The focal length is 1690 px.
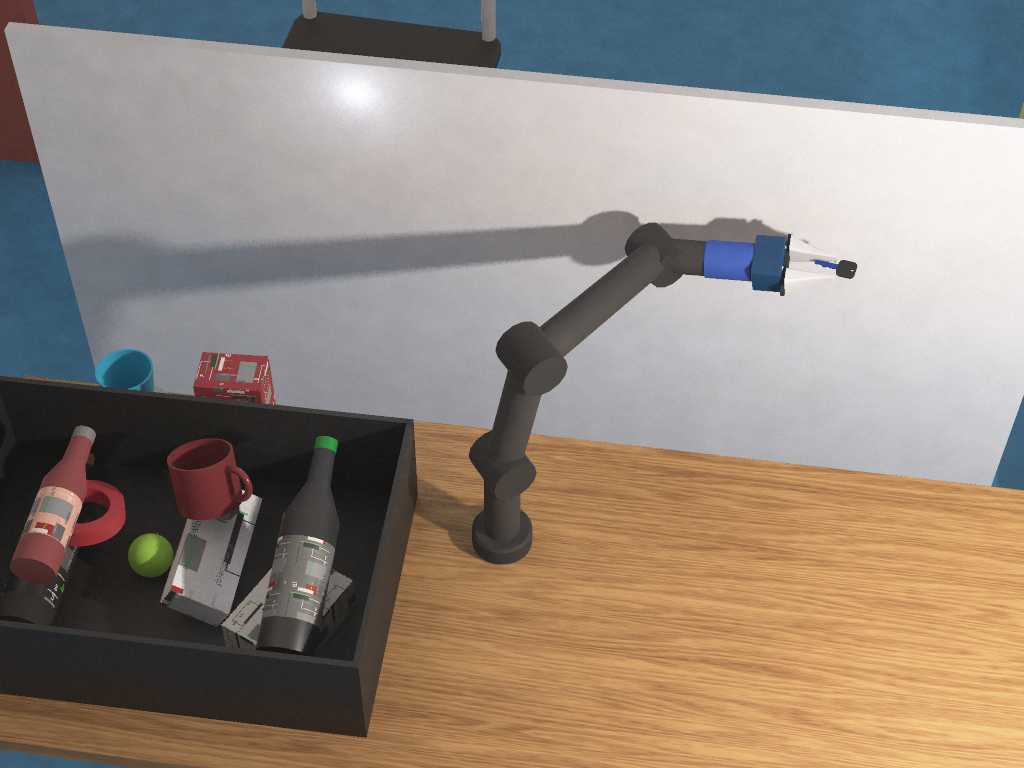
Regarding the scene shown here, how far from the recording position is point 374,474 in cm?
241.4

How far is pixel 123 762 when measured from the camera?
2.18m

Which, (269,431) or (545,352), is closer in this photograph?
(545,352)

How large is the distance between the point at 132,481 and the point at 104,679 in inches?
14.95

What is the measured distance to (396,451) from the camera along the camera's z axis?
2367 millimetres

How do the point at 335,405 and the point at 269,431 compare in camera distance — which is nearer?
the point at 269,431

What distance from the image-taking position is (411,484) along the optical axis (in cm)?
237.0

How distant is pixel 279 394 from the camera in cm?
293.0

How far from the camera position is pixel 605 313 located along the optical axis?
2.25 m

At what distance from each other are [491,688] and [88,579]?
586 mm

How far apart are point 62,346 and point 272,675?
63.79 inches

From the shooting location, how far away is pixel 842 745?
7.171 ft

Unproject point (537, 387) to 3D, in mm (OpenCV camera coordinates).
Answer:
(32, 4, 2123)

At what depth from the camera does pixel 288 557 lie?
7.129 feet

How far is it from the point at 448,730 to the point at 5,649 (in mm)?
573

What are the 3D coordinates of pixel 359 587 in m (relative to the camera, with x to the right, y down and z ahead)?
(-0.211, 0.282, 2.339)
